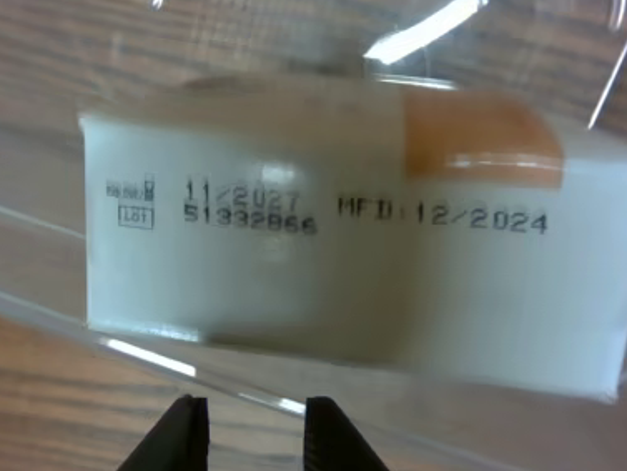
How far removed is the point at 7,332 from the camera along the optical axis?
211mm

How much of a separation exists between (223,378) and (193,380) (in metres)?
0.012

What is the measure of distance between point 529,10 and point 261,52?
83mm

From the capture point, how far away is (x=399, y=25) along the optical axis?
17.3cm

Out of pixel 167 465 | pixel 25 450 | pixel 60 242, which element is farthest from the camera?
pixel 25 450

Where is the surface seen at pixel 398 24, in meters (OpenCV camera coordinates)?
(0.026, -0.067, 0.173)

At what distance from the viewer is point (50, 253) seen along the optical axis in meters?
0.200

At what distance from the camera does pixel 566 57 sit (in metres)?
0.174

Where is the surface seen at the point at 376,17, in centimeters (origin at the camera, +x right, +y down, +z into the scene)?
(1.9, -6.9, 17.3)

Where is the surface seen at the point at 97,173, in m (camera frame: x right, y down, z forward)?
(-0.036, -0.010, 0.086)

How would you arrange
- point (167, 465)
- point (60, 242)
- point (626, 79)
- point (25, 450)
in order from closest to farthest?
point (167, 465)
point (626, 79)
point (60, 242)
point (25, 450)

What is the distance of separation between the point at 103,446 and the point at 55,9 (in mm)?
176

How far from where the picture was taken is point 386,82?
0.585 feet

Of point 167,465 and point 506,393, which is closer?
point 167,465

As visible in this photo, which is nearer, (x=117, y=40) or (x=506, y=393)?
(x=117, y=40)

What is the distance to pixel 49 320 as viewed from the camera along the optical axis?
0.684 ft

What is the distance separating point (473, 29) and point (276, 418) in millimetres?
156

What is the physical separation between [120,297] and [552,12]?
0.505ft

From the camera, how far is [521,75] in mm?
176

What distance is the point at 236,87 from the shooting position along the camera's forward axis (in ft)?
0.591

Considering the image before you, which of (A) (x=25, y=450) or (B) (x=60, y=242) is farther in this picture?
(A) (x=25, y=450)

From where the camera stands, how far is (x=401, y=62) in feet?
0.578

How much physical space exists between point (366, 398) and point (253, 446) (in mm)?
51
